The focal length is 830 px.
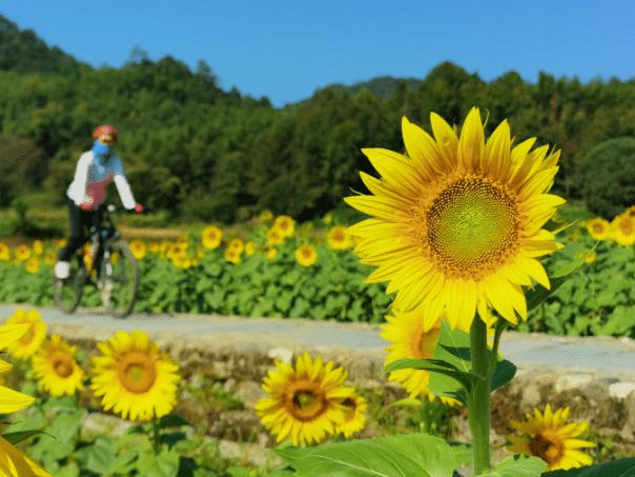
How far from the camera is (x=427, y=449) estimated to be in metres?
1.32

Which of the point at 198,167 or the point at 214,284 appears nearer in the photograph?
the point at 214,284

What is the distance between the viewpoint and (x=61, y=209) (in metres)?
50.5

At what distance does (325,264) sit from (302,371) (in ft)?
17.9

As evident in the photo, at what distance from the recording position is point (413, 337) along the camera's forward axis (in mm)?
2213

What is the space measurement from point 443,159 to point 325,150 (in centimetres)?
4066

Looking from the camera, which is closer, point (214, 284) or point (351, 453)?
point (351, 453)

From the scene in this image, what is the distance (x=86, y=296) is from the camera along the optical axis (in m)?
10.5

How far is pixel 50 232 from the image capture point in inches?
1476

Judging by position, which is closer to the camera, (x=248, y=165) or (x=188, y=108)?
(x=248, y=165)

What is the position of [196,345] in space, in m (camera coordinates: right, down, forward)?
(-0.79, 0.69, 5.38)

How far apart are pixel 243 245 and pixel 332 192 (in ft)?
98.1

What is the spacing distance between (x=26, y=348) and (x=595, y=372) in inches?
101

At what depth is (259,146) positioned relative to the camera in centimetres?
4711

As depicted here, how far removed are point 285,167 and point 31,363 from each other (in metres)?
39.5

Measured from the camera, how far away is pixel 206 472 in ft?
10.0

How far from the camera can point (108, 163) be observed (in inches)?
335

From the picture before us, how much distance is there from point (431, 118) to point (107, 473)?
6.91 ft

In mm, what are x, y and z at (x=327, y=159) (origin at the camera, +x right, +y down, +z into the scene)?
(469, -3906, 41299)

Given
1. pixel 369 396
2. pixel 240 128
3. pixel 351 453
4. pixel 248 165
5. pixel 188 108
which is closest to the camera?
pixel 351 453

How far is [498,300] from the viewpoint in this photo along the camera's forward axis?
1270 millimetres

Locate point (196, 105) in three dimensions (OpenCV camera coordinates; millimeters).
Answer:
(-11111, -12099, 75578)

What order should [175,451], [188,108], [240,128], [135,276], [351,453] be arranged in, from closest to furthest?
[351,453], [175,451], [135,276], [240,128], [188,108]
